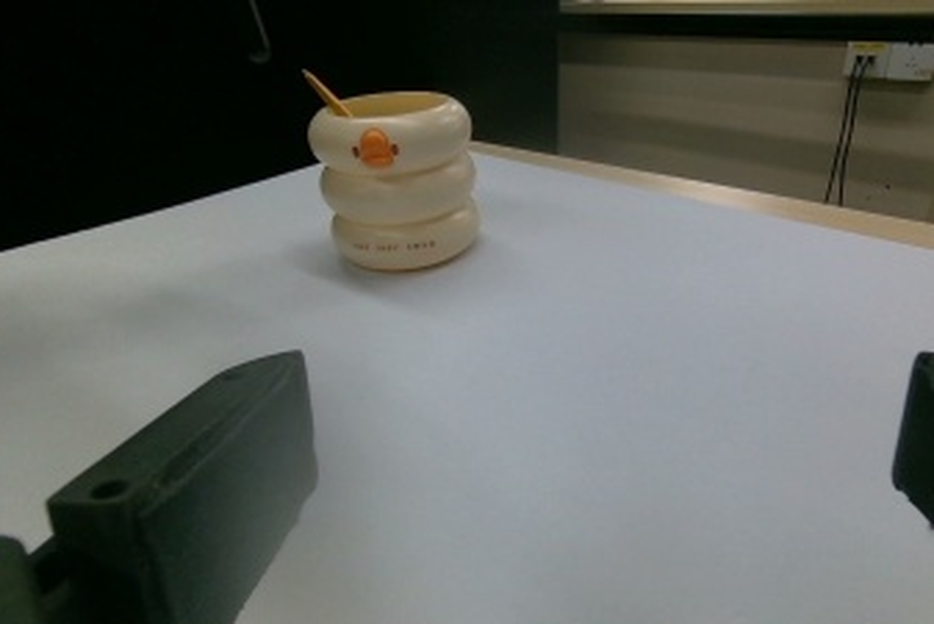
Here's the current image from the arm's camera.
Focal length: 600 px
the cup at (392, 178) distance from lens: 14.1 inches
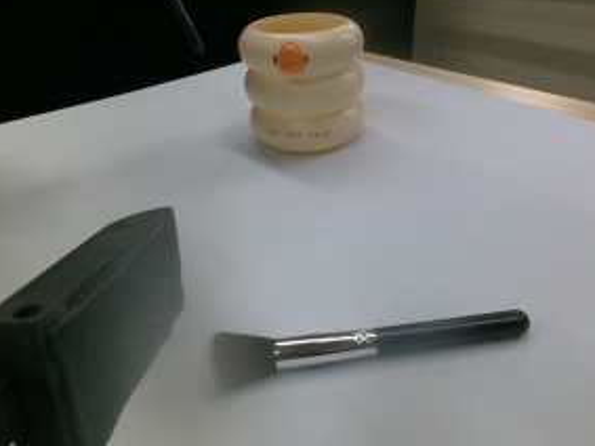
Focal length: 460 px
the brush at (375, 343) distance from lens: 8.0 inches
